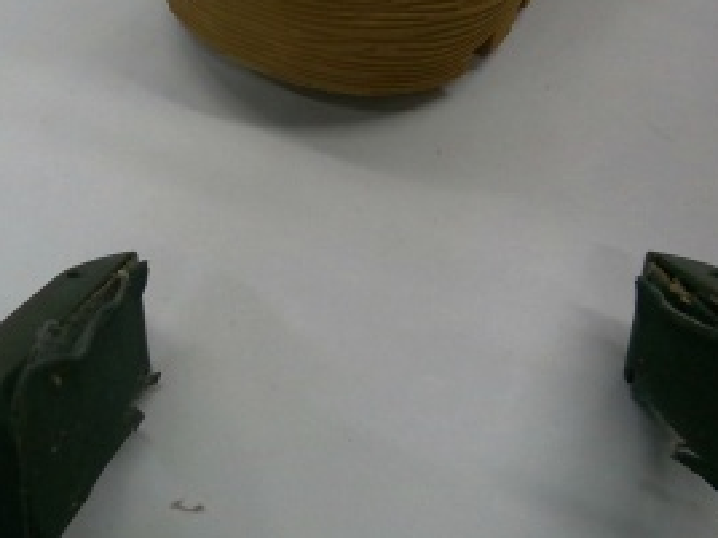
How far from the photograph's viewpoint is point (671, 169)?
0.125 meters

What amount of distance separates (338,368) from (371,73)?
0.188 ft

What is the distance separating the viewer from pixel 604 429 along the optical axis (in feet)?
0.327

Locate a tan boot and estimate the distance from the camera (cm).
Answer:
[352,1], 10.0 cm

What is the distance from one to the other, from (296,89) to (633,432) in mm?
96

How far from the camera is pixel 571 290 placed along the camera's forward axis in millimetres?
111

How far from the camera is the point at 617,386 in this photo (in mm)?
103

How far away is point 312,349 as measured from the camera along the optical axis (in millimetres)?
104

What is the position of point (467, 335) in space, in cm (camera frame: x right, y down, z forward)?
(1.9, 1.2, 10.6)

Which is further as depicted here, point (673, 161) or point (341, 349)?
point (673, 161)

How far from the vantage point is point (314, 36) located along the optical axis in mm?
107

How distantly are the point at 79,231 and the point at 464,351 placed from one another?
7.8cm

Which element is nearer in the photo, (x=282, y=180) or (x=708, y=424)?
(x=708, y=424)

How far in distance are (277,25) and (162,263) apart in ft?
0.165

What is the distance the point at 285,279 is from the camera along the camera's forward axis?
110mm

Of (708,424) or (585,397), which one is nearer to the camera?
(708,424)

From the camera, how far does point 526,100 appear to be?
0.132 metres

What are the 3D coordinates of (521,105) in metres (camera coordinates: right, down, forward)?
(0.036, -0.037, 0.131)
